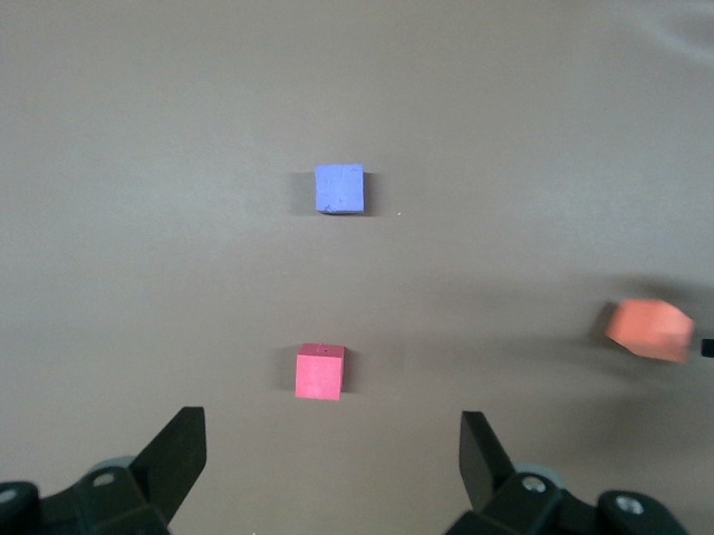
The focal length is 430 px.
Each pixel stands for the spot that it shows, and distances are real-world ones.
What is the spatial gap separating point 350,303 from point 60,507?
524 millimetres

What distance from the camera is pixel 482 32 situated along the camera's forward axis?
1.935ft

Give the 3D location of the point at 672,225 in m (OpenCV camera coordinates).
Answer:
(0.443, -0.066, 0.609)

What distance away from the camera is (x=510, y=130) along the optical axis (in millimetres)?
601

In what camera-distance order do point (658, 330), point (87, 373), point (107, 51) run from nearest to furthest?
point (658, 330)
point (107, 51)
point (87, 373)

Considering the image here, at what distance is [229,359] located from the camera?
63.4cm

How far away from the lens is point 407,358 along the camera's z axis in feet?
2.07

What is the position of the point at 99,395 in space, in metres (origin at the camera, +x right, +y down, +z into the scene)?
(-0.390, 0.184, 0.641)

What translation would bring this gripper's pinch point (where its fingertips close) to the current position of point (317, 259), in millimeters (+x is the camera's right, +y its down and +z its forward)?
(-51, -81, 456)

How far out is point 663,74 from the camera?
1.942ft

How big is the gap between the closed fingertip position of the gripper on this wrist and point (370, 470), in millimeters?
538

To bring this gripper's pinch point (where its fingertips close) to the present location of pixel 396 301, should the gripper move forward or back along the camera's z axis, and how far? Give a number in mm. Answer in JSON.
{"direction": "forward", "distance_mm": 460}

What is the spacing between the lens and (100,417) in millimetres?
645

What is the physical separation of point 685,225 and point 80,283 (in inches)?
34.44

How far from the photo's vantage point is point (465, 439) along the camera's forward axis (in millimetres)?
146

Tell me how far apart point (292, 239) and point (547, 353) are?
405 millimetres

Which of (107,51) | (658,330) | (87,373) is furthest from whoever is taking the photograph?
(87,373)

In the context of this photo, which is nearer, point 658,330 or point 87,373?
point 658,330

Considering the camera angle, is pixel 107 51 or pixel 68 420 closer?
pixel 107 51

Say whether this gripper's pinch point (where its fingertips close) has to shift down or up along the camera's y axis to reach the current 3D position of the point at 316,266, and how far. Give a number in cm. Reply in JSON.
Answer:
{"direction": "up", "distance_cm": 7.0}

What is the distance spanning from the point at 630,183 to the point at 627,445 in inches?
15.18

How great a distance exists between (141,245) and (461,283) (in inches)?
18.28

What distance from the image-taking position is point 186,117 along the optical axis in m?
0.60

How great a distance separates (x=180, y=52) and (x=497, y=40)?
0.44 meters

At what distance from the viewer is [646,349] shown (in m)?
0.56

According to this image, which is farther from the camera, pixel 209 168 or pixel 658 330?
pixel 209 168

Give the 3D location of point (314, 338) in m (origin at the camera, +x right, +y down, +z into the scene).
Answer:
(-0.068, 0.096, 0.630)
